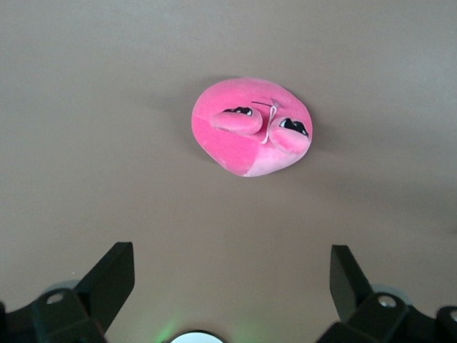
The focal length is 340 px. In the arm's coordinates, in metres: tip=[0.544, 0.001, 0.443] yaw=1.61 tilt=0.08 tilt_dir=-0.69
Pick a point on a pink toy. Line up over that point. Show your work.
Pink toy: pixel (251, 136)
Spot straight below the gripper: (257, 153)
Error right in the picture ≈ -0.007 m
Error up in the picture ≈ 0.025 m
Picture right, in the arm's axes = (cos(yaw), sin(yaw)) = (cos(1.61), sin(1.61)) = (-0.039, 0.999)
Picture up, in the arm's axes = (-sin(yaw), cos(yaw)) = (-0.999, -0.039)
Move = error right * picture right + error up * picture up = -0.007 * (-0.039, 0.999) + 0.025 * (-0.999, -0.039) = (-0.025, -0.008) m
Target = tip + move = (0.544, 0.001) + (-0.025, -0.008) = (0.519, -0.007) m
Length of the move = sqrt((-0.025)^2 + (-0.008)^2) = 0.026 m
Lined up already (within 0.02 m)? 0.026 >= 0.02, so no
